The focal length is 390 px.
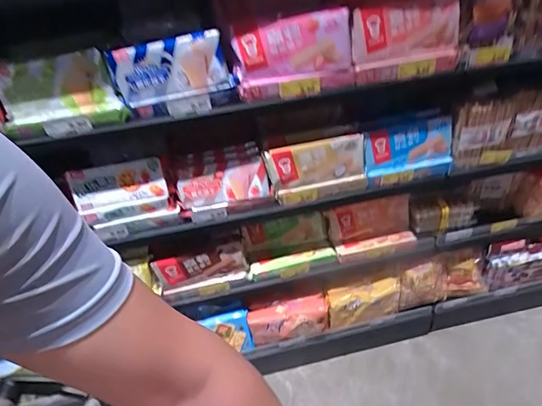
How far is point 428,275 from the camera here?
4.055 feet

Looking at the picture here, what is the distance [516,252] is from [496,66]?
66.0 centimetres

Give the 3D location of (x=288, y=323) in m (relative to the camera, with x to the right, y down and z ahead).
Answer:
(0.055, 0.376, 1.208)

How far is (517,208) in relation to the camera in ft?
3.859

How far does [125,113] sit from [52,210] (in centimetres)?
65.2

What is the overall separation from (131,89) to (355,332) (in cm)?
102.4

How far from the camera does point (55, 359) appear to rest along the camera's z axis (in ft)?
0.890

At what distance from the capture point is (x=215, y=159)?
98.7cm

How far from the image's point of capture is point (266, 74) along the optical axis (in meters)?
0.831

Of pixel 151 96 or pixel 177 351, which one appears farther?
pixel 151 96

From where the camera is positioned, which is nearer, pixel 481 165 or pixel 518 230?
pixel 481 165

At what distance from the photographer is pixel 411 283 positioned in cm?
124.1

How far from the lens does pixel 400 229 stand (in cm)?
118.9

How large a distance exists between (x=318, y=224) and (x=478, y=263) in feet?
1.839

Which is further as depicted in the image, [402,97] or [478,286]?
[478,286]

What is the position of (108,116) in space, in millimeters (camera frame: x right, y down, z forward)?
(-332, -179, 824)

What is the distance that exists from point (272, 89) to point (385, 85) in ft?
0.833

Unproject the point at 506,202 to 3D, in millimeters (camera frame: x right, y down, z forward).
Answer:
(747, -2, 1182)

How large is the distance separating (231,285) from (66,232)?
3.105 feet

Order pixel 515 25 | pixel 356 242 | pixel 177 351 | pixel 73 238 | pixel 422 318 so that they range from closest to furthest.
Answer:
pixel 73 238 < pixel 177 351 < pixel 515 25 < pixel 356 242 < pixel 422 318

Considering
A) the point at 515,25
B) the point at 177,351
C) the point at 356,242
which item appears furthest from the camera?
the point at 356,242

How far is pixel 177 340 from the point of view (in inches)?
12.91

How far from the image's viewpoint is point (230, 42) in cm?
82.0
